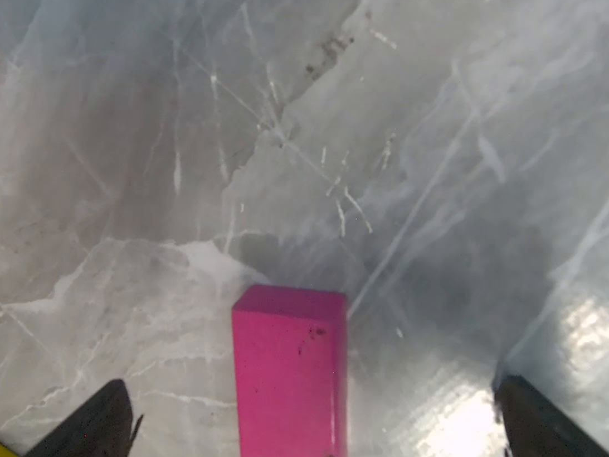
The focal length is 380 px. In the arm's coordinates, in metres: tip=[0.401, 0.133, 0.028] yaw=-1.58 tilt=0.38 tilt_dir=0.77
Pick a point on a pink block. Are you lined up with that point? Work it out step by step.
Pink block: at (290, 326)
Spot straight below the gripper: (321, 395)
Error right in the picture: about -0.008 m
Error up in the picture: about 0.017 m
Picture right, in the arm's axes = (cos(yaw), sin(yaw)) = (cos(-1.58), sin(-1.58)) = (-0.009, -1.000)
Picture up, in the arm's axes = (-sin(yaw), cos(yaw)) = (1.000, -0.009)
Move = error right * picture right + error up * picture up = -0.008 * (-0.009, -1.000) + 0.017 * (1.000, -0.009) = (0.017, 0.008) m
New position = tip + move = (0.401, 0.133) + (0.017, 0.008) = (0.418, 0.141) m
Distance to move = sqrt(0.017^2 + 0.008^2) = 0.019 m
Lined up (within 0.02 m)? 0.019 < 0.02, so yes
